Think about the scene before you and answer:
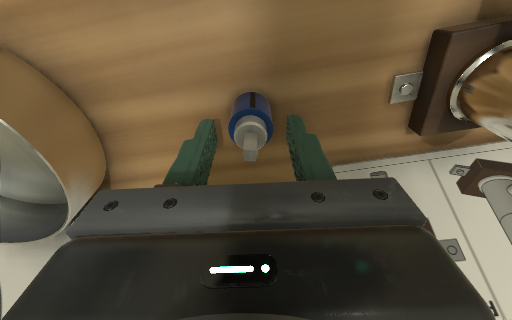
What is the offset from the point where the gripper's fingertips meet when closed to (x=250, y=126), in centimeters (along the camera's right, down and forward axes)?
(0.0, 0.1, -1.7)

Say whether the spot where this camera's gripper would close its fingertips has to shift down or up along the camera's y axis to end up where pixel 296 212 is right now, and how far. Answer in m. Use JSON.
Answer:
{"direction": "down", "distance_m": 0.040}

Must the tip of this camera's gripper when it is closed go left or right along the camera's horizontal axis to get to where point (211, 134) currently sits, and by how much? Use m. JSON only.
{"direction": "left", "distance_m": 0.027}

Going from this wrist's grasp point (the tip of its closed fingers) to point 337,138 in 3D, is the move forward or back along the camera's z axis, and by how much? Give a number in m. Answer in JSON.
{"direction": "forward", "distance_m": 0.045}

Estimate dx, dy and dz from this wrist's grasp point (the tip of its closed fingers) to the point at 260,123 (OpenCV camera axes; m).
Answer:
(0.007, -0.002, -0.014)

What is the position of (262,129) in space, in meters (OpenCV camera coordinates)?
(0.004, -0.021, 0.147)

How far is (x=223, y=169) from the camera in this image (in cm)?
22.9

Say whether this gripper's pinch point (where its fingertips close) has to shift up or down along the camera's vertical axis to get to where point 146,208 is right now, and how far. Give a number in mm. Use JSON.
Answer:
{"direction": "down", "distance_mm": 40}

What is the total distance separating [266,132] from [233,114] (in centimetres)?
2.8

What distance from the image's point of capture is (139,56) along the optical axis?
6.41 inches

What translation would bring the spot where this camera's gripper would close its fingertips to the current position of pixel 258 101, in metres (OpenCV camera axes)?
(0.006, -0.022, 0.003)

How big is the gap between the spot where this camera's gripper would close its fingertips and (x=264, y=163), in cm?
6.9

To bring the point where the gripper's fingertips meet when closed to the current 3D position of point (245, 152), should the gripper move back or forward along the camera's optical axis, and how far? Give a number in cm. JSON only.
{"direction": "back", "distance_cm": 3.0}

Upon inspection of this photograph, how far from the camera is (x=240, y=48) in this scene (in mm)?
160

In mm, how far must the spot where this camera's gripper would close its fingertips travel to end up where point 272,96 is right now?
41

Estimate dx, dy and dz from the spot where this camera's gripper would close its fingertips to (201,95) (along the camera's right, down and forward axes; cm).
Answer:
(-4.3, -3.1, 1.9)

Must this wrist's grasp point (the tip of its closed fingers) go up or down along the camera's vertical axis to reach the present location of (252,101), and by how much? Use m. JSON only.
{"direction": "up", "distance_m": 0.020}

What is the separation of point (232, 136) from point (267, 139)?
2.7 centimetres

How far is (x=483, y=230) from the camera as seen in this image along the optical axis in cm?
18.0

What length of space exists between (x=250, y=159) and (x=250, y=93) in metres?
0.07
